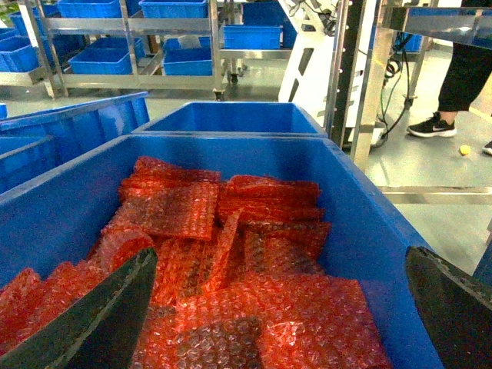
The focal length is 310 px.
Prompt: Relative to my fingertips, how far to the side is the red-filled bin at pixel column 231, row 254?
Response: 33 millimeters to the left

Prompt: how far forward must the claw go to be level with the red-filled bin at pixel column 231, row 254
Response: 177 millimeters

